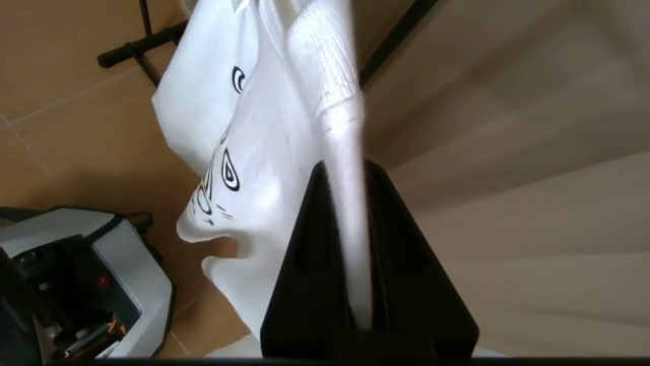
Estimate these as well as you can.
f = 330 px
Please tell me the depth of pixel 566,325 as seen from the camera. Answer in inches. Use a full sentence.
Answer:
In camera coordinates, pixel 566,325 has a depth of 31.5 inches.
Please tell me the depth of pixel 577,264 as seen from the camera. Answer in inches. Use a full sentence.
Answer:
In camera coordinates, pixel 577,264 has a depth of 27.1 inches.
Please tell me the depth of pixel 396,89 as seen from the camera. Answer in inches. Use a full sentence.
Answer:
In camera coordinates, pixel 396,89 has a depth of 32.2 inches.
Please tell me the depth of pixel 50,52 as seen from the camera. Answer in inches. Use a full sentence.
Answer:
In camera coordinates, pixel 50,52 has a depth of 40.9 inches.
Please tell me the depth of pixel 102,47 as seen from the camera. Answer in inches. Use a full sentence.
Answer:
In camera coordinates, pixel 102,47 has a depth of 43.6 inches.
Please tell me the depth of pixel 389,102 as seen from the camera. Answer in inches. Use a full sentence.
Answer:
In camera coordinates, pixel 389,102 has a depth of 34.0 inches.
